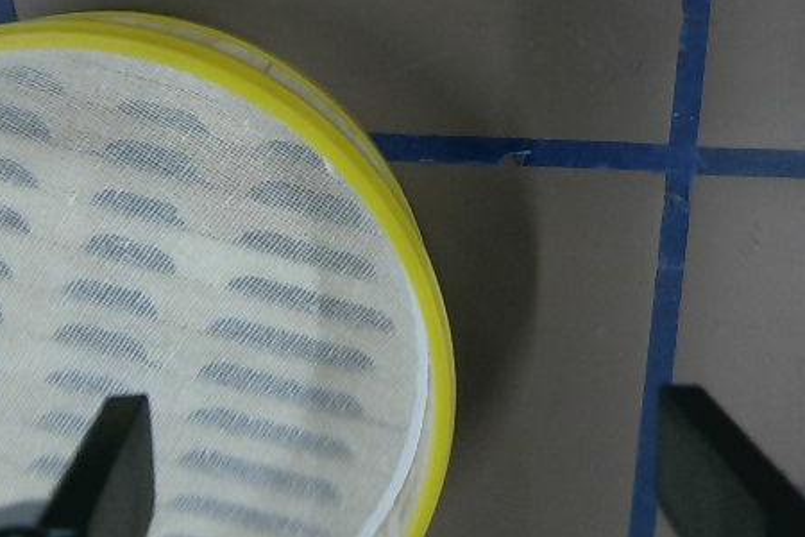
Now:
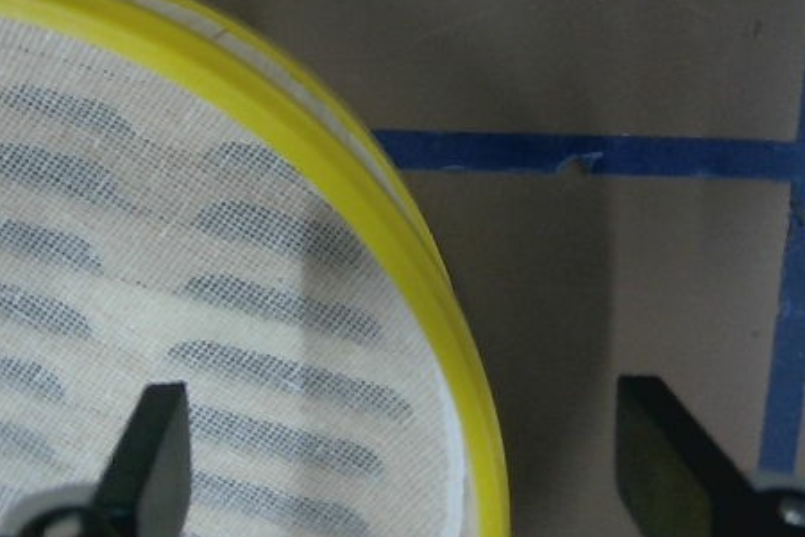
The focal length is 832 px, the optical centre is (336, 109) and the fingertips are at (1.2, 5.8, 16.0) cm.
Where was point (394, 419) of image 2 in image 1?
[382, 331]
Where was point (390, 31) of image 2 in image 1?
[382, 64]
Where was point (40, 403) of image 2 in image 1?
[139, 318]
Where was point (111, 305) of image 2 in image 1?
[191, 250]
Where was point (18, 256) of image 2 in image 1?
[128, 216]
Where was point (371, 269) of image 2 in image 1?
[367, 227]
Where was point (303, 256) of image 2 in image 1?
[321, 218]
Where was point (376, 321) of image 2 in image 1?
[370, 263]
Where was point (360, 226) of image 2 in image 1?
[362, 194]
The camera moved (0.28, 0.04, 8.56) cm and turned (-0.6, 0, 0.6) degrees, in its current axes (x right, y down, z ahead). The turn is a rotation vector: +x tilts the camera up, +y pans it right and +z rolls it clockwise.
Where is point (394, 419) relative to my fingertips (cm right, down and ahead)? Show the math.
Same point in image 1: (382, 331)
Lens distortion: small
Corrected for the turn = (382, 331) rotated by (0.6, 0, -0.6) degrees = (384, 321)
Parallax in y = 321 - 419 = -98 px
Pixels from centre = 321 - 109 = 212 px
Depth = (focal length · move down - pixels from centre · move ahead) / parallax = (832 · 0.04 - 212 · 8.56) / (-98) = (33.28 - 1814.72) / (-98) = -1781.44 / (-98) = 18.2 cm
Right of the camera = (x - centre x) · depth / focal length = (394 - 336) · 18.2 / 832 = 1.3 cm
Down from the camera = (y - centre y) · depth / focal length = (419 - 109) · 18.2 / 832 = 6.8 cm
From the fingertips = (right, down, depth) - fingertips = (1.3, 6.8, 18.2) - (1.2, 5.8, 16.0) = (0.1, 1.0, 2.2) cm
Would the fingertips close on that exact spot? no
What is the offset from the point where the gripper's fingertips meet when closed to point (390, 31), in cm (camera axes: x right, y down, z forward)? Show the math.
Same point in image 1: (382, 64)
Lens distortion: small
Corrected for the turn = (382, 64) rotated by (0.6, 0, -0.6) degrees = (382, 55)
Parallax in y = 55 - 31 = 24 px
Pixels from centre = 55 - 109 = -54 px
Depth = (focal length · move down - pixels from centre · move ahead) / parallax = (832 · 0.04 - (-54) · 8.56) / 24 = (33.28 - (-462.24)) / 24 = 495.52 / 24 = 20.6 cm
Right of the camera = (x - centre x) · depth / focal length = (390 - 336) · 20.6 / 832 = 1.3 cm
Down from the camera = (y - centre y) · depth / focal length = (31 - 109) · 20.6 / 832 = -1.9 cm
From the fingertips = (right, down, depth) - fingertips = (1.3, -1.9, 20.6) - (1.2, 5.8, 16.0) = (0.1, -7.7, 4.6) cm
Would the fingertips close on that exact spot? no
